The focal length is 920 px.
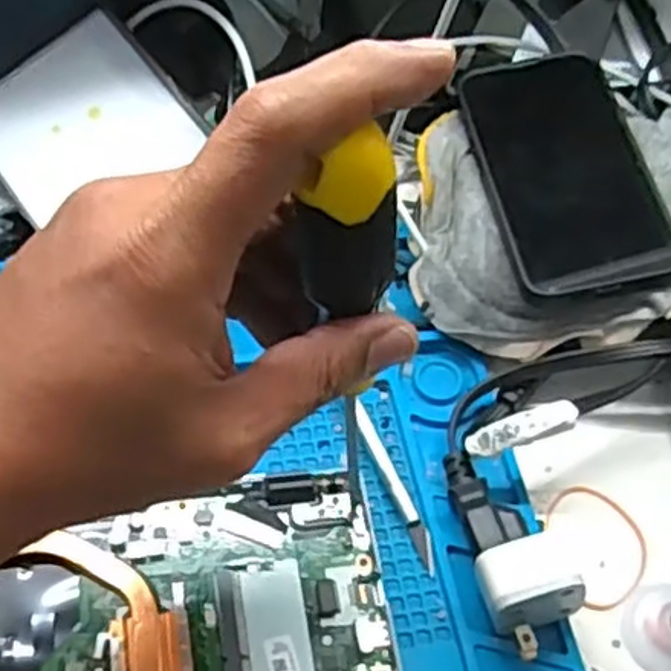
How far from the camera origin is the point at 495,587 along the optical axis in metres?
0.367

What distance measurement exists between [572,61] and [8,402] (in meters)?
0.376

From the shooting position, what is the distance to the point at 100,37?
0.521 meters

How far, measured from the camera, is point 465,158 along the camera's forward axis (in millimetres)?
491

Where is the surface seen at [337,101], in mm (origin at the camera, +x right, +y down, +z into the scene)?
(0, -54, 225)

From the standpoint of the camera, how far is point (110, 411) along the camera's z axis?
0.756 ft

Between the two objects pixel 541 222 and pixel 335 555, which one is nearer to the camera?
pixel 335 555

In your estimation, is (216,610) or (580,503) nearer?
(216,610)

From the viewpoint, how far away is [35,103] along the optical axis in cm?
51.0

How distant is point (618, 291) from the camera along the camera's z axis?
17.03 inches

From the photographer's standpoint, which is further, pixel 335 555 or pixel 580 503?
pixel 580 503

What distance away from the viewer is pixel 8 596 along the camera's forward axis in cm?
36.7

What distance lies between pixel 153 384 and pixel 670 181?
12.67 inches

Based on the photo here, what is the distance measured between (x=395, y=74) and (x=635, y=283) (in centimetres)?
23.8

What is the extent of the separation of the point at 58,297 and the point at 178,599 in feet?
0.607

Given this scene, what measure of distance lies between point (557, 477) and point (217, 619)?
177 millimetres

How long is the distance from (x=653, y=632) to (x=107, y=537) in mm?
241

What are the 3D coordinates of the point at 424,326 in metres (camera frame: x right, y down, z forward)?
(0.044, -0.003, 0.470)

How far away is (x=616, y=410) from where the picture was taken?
468 mm

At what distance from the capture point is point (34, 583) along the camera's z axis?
37.2 cm

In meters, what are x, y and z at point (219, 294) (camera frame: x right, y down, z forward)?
(-0.030, -0.010, 0.235)
